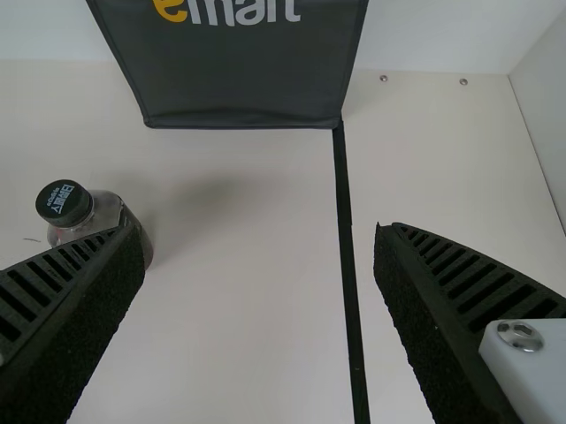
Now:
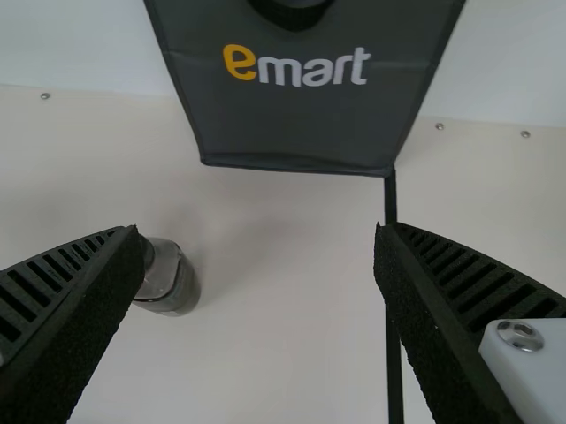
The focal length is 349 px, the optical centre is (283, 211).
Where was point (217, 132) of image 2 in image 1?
[157, 89]
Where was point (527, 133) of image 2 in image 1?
[465, 81]
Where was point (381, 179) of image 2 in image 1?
[329, 131]
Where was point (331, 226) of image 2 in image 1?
[282, 179]
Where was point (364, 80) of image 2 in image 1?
[298, 17]
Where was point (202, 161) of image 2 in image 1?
[146, 124]
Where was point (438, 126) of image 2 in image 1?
[381, 78]
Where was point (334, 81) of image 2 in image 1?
[268, 19]
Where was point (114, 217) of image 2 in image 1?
hidden
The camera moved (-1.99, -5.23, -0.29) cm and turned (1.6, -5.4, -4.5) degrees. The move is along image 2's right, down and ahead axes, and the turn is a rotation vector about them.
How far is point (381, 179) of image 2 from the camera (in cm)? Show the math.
Same point in image 1: (329, 131)
Lens distortion: small
Without the rotation = (329, 131) rotated by (-1.6, 5.4, 4.5) degrees = (368, 145)
Disparity in y = 145 - 179 = -34 px
Pixels from centre = 145 - 211 = -66 px
Depth = (focal length · move down - pixels from centre · move ahead) / disparity = (349 · (-5.23) - (-66) · (-0.29)) / (-34) = (-1825.27 - 19.14) / (-34) = -1844.41 / (-34) = 54.2 cm
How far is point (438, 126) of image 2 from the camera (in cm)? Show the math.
Same point in image 1: (381, 78)
Lens distortion: small
Without the rotation = (381, 78) rotated by (-1.6, 5.4, 4.5) degrees = (426, 94)
Disparity in y = 94 - 126 = -32 px
Pixels from centre = 94 - 211 = -117 px
Depth = (focal length · move down - pixels from centre · move ahead) / disparity = (349 · (-5.23) - (-117) · (-0.29)) / (-32) = (-1825.27 - 33.93) / (-32) = -1859.2 / (-32) = 58.1 cm
